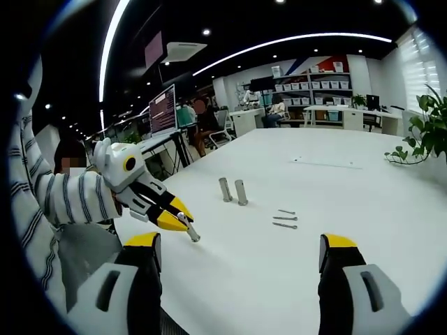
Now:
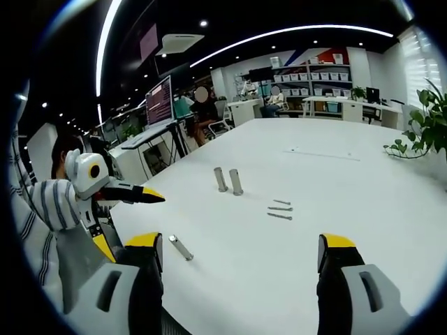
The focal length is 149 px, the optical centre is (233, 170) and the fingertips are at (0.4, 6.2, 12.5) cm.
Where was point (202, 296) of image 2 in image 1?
[205, 302]
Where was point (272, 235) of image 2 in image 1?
[277, 244]
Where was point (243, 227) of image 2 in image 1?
[248, 237]
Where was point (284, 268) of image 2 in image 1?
[289, 275]
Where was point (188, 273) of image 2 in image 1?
[190, 280]
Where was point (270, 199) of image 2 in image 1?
[274, 209]
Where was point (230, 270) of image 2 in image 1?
[234, 277]
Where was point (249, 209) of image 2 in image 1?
[254, 219]
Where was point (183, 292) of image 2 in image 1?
[183, 298]
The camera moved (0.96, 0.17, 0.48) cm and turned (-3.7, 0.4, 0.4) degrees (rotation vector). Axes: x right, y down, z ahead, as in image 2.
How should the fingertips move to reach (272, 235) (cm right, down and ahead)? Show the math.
Match in image 1: (277, 244)
Lens distortion: too large to triangulate
Estimated depth: about 24.0 cm
Right of the camera: about 7.0 cm
Down from the camera: about 11.5 cm
Offset = (right, down, depth) - fingertips = (7.0, 11.5, 24.0) - (0.4, 6.2, 12.5) = (6.6, 5.3, 11.5) cm
Is that point where the fingertips would close? no
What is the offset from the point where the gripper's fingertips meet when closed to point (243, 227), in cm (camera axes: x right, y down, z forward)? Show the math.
Match in image 1: (248, 237)
Lens distortion: small
With the camera's turn undone = (248, 237) rotated by (3.7, -0.4, -0.4) degrees = (247, 226)
Disparity in x = 247 - 243 = 4 px, too small to triangulate
Estimated depth: about 27.0 cm
Right of the camera: about 2.0 cm
Down from the camera: about 10.9 cm
Offset = (right, down, depth) - fingertips = (2.0, 10.9, 27.0) - (0.4, 6.2, 12.5) = (1.6, 4.7, 14.5) cm
Is that point where the fingertips would close? no
